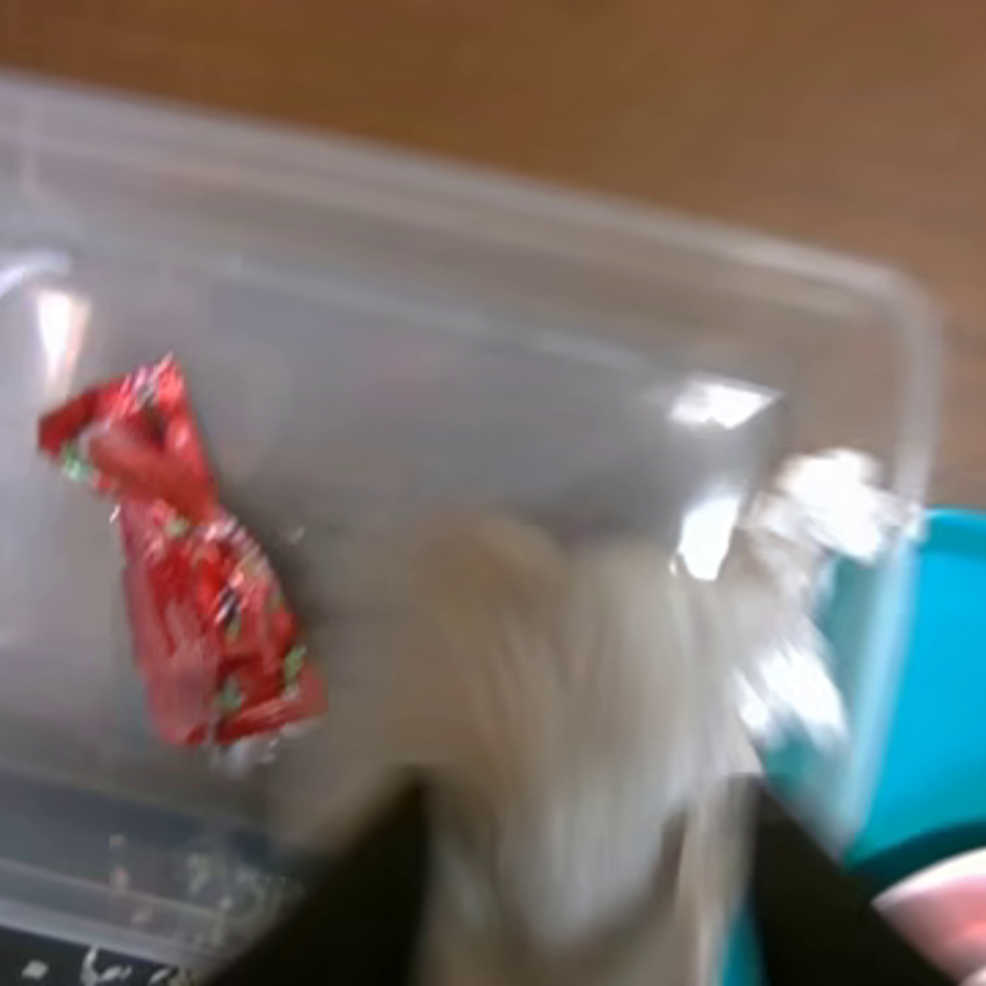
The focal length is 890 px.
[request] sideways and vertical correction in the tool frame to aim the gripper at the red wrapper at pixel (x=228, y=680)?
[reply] left: 10.8 cm, down: 9.3 cm
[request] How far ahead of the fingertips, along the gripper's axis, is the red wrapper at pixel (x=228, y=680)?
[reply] 14.2 cm
